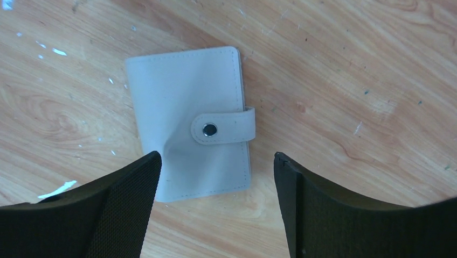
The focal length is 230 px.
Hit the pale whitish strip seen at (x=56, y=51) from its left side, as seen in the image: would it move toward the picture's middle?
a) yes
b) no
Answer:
a) yes
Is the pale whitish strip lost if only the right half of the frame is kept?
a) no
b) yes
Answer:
b) yes
